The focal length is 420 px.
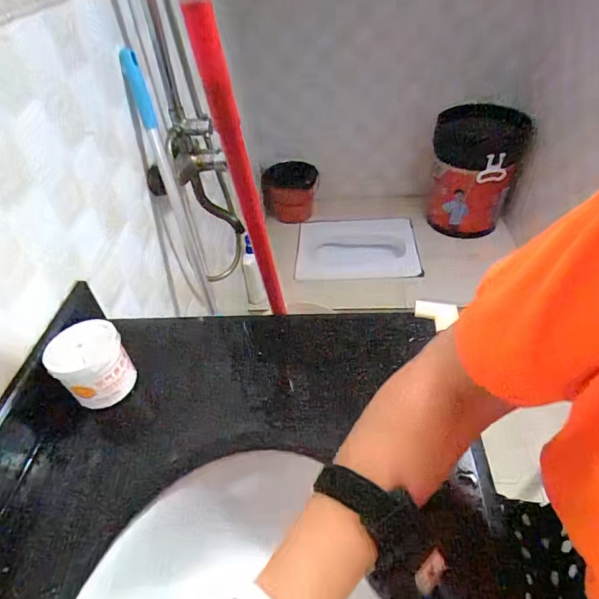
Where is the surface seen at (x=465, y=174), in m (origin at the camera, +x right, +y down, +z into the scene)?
(0.585, -0.440, 1.478)

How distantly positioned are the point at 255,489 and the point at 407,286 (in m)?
1.293

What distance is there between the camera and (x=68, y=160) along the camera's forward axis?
0.570 meters

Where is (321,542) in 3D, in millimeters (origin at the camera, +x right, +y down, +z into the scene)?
(14, 156, 270)

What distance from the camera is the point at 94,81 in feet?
2.077

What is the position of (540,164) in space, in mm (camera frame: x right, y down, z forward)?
(820, -457, 1426)

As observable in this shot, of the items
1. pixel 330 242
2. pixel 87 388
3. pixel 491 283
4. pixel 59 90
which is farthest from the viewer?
pixel 330 242

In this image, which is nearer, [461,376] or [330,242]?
[461,376]

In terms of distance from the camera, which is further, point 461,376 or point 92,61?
point 92,61

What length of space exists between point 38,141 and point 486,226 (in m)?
1.735

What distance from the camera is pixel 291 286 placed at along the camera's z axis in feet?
5.312

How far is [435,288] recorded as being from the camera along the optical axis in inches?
66.63

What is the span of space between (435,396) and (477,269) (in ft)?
5.139

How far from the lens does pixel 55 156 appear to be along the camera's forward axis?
1.788 feet

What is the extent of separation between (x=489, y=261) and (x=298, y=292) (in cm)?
77.7

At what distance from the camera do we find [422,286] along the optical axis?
5.506 ft

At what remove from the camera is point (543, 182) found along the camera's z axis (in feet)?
4.957

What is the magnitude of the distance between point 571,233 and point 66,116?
0.613m

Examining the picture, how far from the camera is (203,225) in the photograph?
53.48 inches

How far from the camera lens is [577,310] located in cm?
20.8

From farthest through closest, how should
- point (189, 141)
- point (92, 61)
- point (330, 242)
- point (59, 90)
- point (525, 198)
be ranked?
point (330, 242)
point (525, 198)
point (189, 141)
point (92, 61)
point (59, 90)

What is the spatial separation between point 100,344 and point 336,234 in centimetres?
157.5

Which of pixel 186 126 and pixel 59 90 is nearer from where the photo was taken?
pixel 59 90
